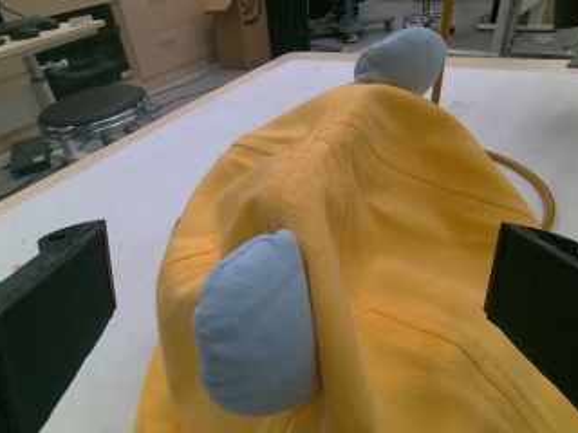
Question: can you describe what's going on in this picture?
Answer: a yellow fabric item with two soft, pale blue padded pieces is lying on a white tabletop, with dark gripper fingers on either side. behind it there's a room with a round black stool, some drawers, a cardboard box and cables on the floor.

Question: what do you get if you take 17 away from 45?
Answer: 45 minus 17 is 28.

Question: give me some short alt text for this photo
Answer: a yellow fabric item with two pale blue stuffed parts lies on a white table between black gripper fingers.

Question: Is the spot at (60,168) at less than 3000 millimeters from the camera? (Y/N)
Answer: Y.

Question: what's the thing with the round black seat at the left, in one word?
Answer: stool

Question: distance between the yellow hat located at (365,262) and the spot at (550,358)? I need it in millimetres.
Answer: 62 millimeters.

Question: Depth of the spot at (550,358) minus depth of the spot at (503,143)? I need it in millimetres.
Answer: -266 millimeters.

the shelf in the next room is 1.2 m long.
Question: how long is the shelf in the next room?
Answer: the shelf in the next room is 1.2 m long.

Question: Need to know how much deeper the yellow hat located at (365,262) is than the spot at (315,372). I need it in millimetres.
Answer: 42 millimeters.

